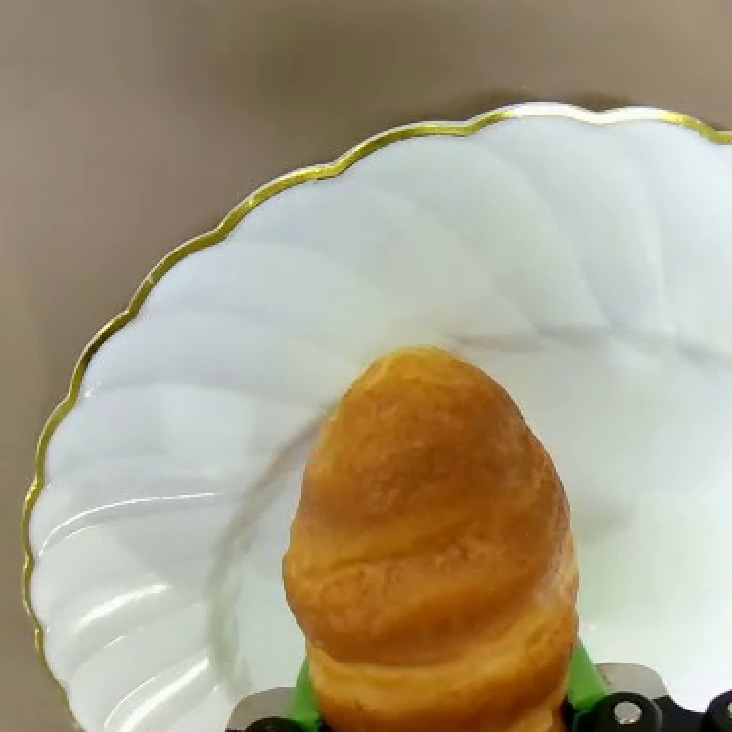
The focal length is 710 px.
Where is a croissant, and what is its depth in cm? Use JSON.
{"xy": [435, 586], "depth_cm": 9.5}
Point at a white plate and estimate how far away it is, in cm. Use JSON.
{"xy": [699, 351], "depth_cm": 11.1}
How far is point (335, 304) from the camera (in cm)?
10.5
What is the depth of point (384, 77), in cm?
9.9
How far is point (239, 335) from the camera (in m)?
0.11
